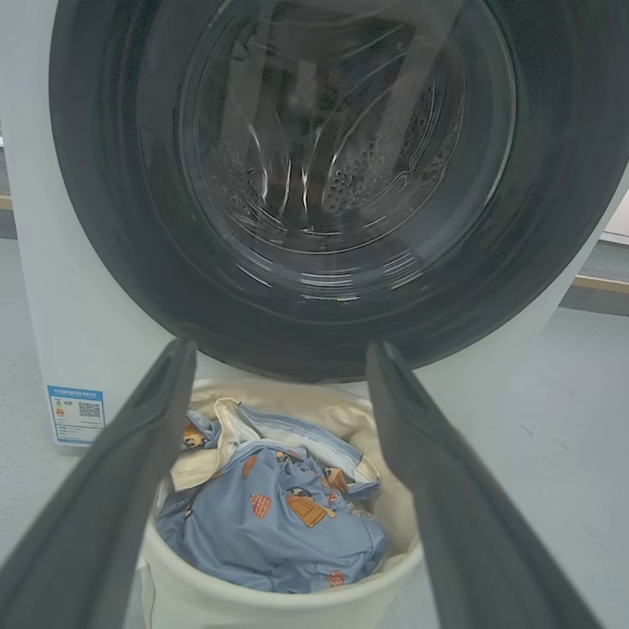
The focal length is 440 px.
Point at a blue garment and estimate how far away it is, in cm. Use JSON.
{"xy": [262, 527], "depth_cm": 37.9}
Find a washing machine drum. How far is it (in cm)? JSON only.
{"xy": [343, 160], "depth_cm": 44.1}
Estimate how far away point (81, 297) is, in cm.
46.2
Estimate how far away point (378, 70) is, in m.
0.391
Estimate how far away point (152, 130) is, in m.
0.380
